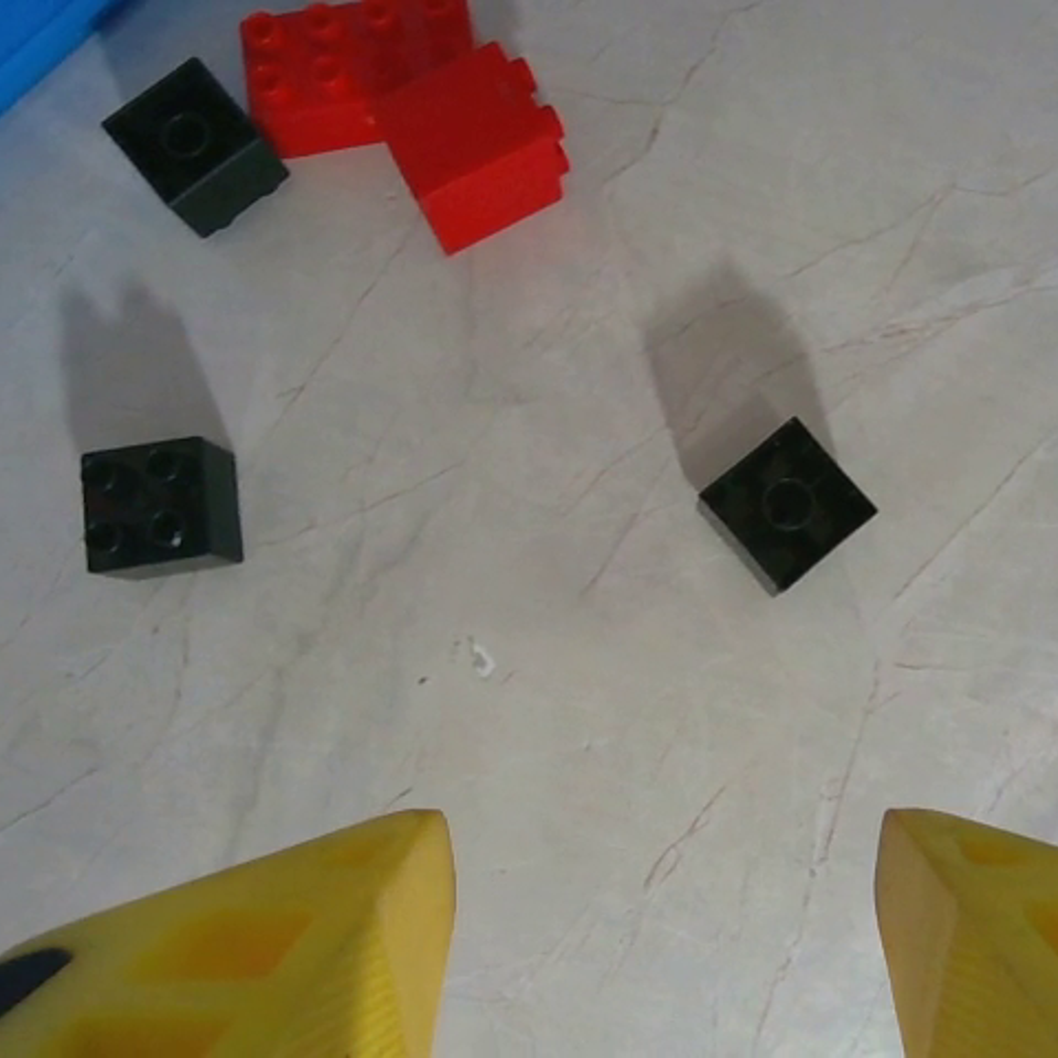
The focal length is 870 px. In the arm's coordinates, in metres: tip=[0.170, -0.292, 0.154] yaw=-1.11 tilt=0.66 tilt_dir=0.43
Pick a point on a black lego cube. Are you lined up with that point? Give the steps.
Black lego cube: at (188, 137)
Going straight down, the gripper lands at: (650, 771)
Error right in the picture ~ -0.123 m
Error up in the picture ~ 0.168 m
Picture right, in the arm's axes = (cos(yaw), sin(yaw)) = (cos(-1.11), sin(-1.11)) = (0.445, -0.896)
Picture up, in the arm's axes = (-sin(yaw), cos(yaw)) = (0.896, 0.445)
Move = error right * picture right + error up * picture up = -0.123 * (0.445, -0.896) + 0.168 * (0.896, 0.445) = (0.096, 0.185) m
Goal = tip + move = (0.170, -0.292) + (0.096, 0.185) = (0.266, -0.107) m
Length of the move = sqrt(0.096**2 + 0.185**2) = 0.208 m
Lined up (within 0.02 m)? 0.208 >= 0.02, so no
